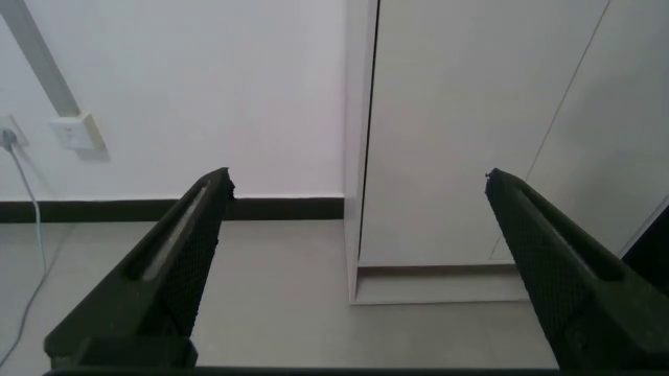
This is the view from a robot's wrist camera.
[request] How far does the camera sit from pixel (450, 189)?
[reply] 439mm
[request] Does pixel (496, 46) fall at a range of less than 500mm from the camera? Answer yes or no.
[reply] yes
[request] I want to know how far pixel (540, 159) is from pixel (179, 185).
[reply] 642mm
